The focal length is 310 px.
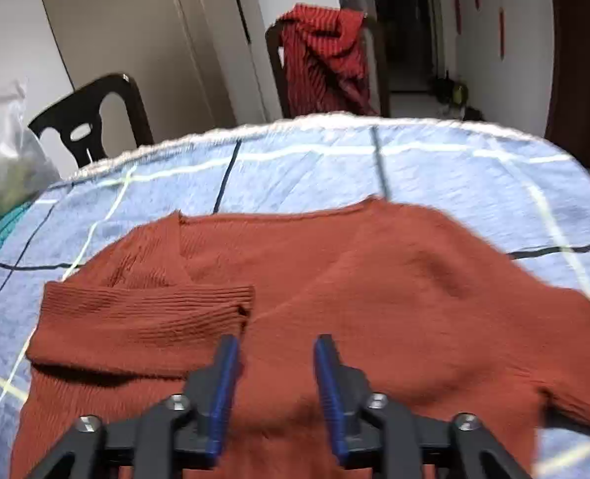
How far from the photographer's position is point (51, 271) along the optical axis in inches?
10.85

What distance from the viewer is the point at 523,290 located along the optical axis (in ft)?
0.531

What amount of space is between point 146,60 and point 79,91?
1.120ft

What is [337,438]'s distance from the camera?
0.216 feet

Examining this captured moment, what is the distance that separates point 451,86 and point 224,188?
3.120 m

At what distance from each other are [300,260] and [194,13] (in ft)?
2.973

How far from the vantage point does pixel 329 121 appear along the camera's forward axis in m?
0.426

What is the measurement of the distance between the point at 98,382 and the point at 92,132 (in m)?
0.710

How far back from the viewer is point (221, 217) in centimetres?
27.3

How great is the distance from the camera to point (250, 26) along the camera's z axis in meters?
1.116

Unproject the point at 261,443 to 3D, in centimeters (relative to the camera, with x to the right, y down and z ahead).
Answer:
(-1.5, 9.9, 12.4)

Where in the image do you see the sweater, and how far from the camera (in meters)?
(376,312), 0.171 meters

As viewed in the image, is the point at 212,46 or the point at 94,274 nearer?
the point at 94,274

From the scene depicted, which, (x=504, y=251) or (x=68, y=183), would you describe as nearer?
(x=504, y=251)

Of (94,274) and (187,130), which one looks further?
(187,130)

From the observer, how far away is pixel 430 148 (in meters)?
0.303

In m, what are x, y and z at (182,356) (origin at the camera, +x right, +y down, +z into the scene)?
(-0.066, 0.069, 0.162)

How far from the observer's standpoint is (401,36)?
2.786 metres
